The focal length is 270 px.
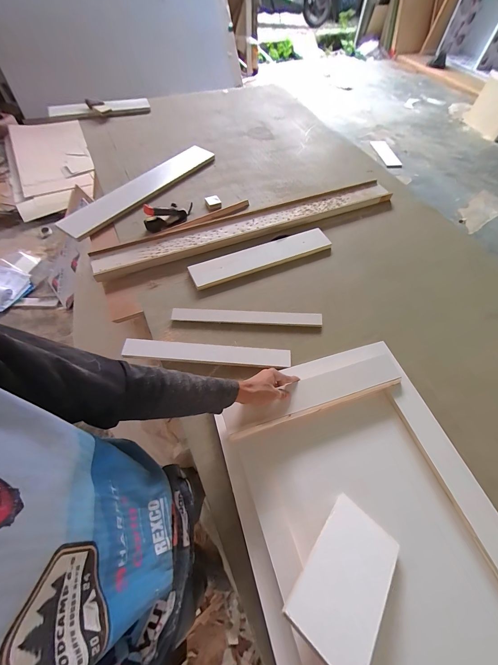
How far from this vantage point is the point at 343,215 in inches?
41.21

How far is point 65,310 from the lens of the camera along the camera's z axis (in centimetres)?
171.8

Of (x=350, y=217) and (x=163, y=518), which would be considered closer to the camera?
(x=163, y=518)

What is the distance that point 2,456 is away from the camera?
20.1 cm

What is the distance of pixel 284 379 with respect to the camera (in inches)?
24.24

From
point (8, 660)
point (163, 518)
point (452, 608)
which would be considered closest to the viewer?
point (8, 660)

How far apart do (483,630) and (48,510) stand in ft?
2.39

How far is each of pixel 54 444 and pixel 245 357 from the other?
498mm

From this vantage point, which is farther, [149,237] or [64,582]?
[149,237]

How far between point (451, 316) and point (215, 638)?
1360 mm

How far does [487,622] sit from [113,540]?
654 millimetres

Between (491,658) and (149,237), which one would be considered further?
(149,237)

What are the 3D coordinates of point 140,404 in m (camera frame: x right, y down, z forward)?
(-0.170, 0.113, 0.431)

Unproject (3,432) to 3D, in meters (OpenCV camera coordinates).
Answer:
(-0.185, 0.075, 0.208)

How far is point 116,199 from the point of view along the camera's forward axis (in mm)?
1061

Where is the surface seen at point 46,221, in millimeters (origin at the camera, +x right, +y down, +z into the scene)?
(-1476, -809, 2037)

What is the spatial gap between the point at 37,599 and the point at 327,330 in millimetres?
726

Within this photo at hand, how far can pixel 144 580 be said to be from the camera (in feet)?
1.09

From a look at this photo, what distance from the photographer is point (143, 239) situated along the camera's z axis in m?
0.93

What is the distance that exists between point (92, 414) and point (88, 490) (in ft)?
0.35

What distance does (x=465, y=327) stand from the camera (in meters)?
0.79

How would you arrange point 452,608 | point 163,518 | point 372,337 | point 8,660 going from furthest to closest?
1. point 372,337
2. point 452,608
3. point 163,518
4. point 8,660

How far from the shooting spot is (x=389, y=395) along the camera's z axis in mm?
640
